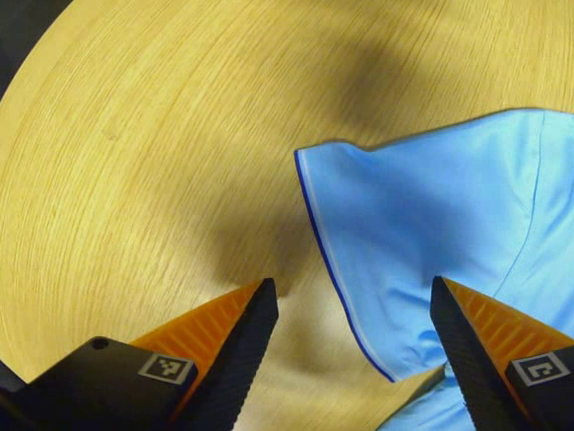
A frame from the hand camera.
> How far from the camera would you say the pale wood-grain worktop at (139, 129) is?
19.6 cm
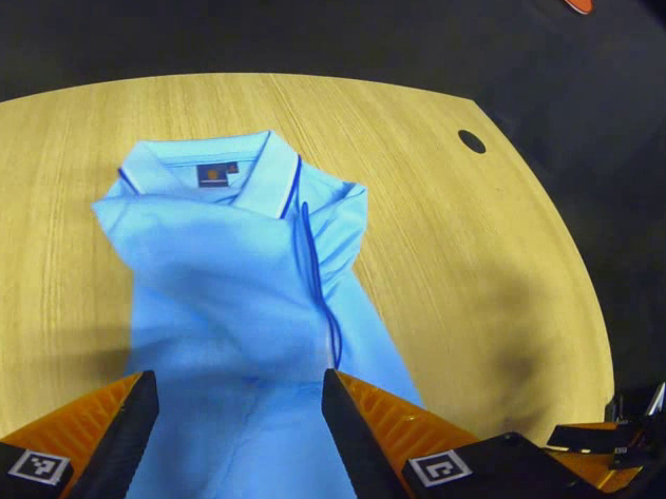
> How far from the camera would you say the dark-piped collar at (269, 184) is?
30.5 cm
